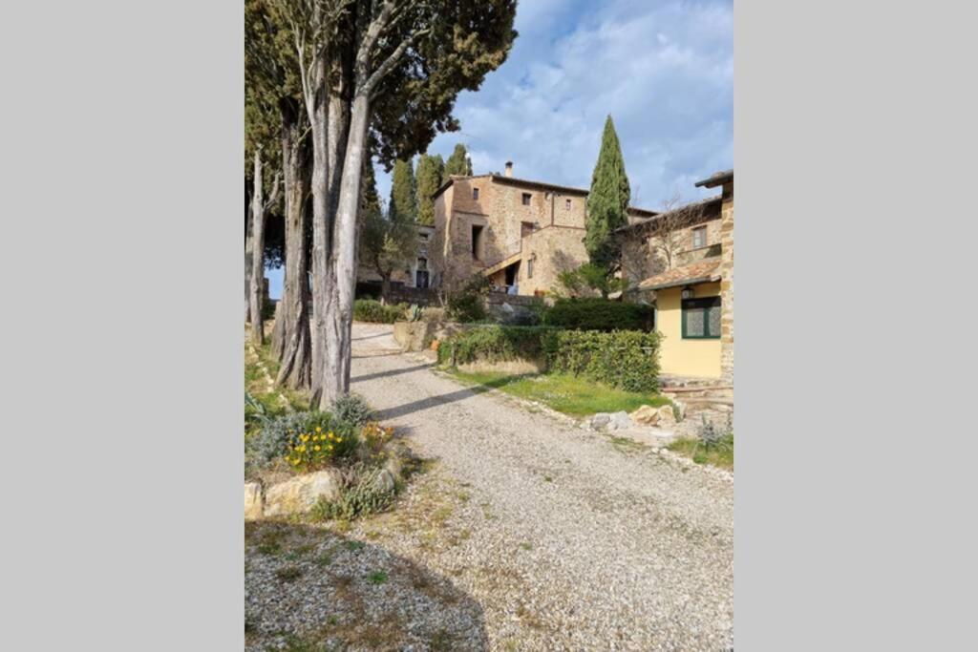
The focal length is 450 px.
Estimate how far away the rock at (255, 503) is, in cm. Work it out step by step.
Endpoints: (253, 481), (254, 520)
Actual size ~ 36.3 cm
Size in the image = sqrt((254 - 253)**2 + (520 - 481)**2) = 39 px
Distance = focal length * actual size / size in the image = 450 * 36.3 / 39 = 418.8 cm
